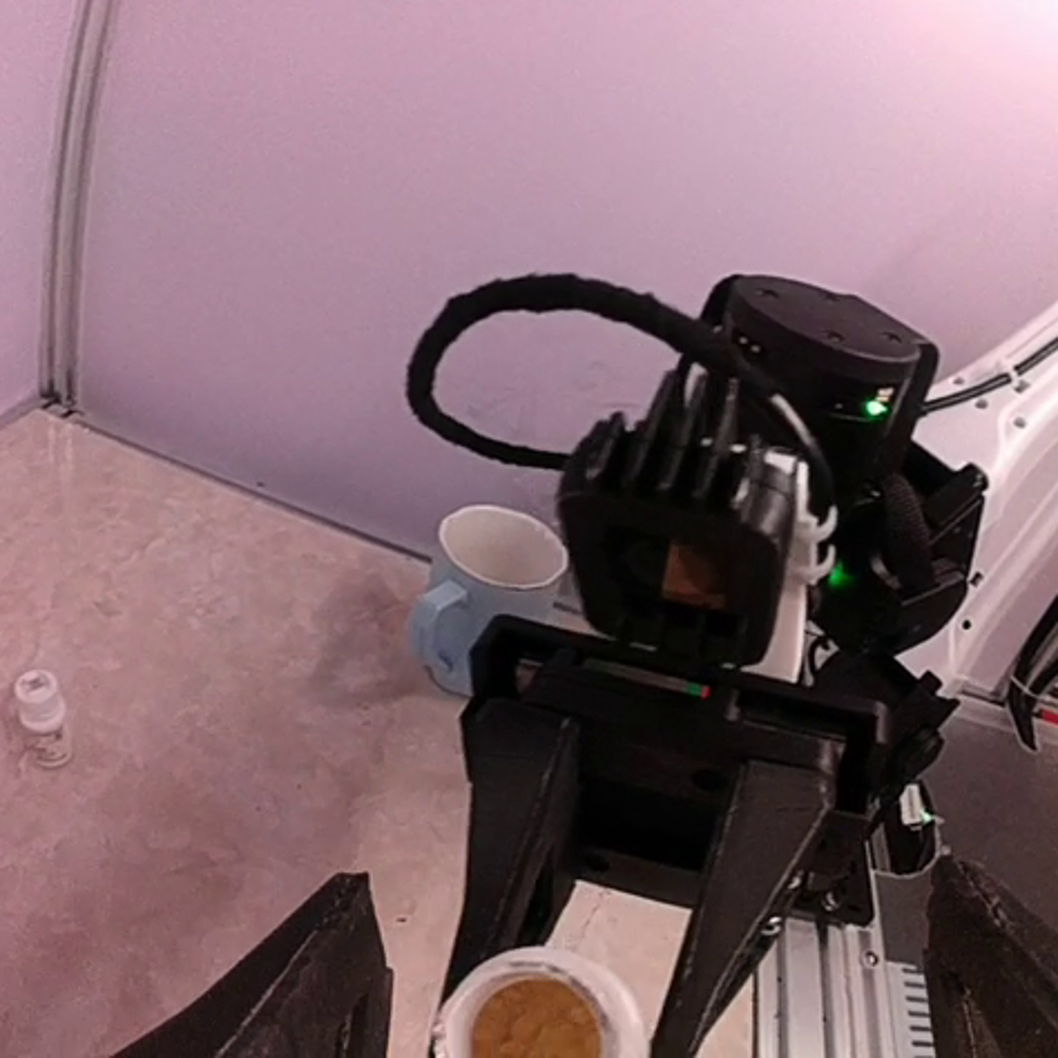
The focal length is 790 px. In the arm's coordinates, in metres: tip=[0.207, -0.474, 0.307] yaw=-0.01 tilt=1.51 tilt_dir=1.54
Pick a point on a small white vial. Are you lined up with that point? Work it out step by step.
Small white vial: at (41, 699)
Going straight down, the gripper lands: below the picture
Error right in the picture ≈ -0.255 m
Error up in the picture ≈ 0.178 m
Picture right, in the arm's axes = (cos(yaw), sin(yaw)) = (cos(-0.01), sin(-0.01)) = (1.000, -0.010)
Picture up, in the arm's axes = (-sin(yaw), cos(yaw)) = (0.010, 1.000)
Move = error right × picture right + error up × picture up = -0.255 × (1.000, -0.010) + 0.178 × (0.010, 1.000) = (-0.253, 0.181) m
Goal = tip + move = (0.207, -0.474) + (-0.253, 0.181) = (-0.046, -0.293) m
Distance to move = √((-0.253)² + 0.181²) = 0.311 m
Lined up (within 0.02 m)? 0.311 ≥ 0.02, so no
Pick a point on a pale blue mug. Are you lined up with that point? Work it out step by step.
Pale blue mug: at (492, 588)
Going straight down, the gripper lands: below the picture
Error right in the picture ≈ -0.032 m
Error up in the picture ≈ 0.314 m
Picture right, in the arm's axes = (cos(yaw), sin(yaw)) = (cos(-0.01), sin(-0.01)) = (1.000, -0.010)
Picture up, in the arm's axes = (-sin(yaw), cos(yaw)) = (0.010, 1.000)
Move = error right × picture right + error up × picture up = -0.032 × (1.000, -0.010) + 0.314 × (0.010, 1.000) = (-0.029, 0.314) m
Goal = tip + move = (0.207, -0.474) + (-0.029, 0.314) = (0.178, -0.160) m
Distance to move = √((-0.029)² + 0.314²) = 0.315 m
Lined up (within 0.02 m)? 0.315 ≥ 0.02, so no
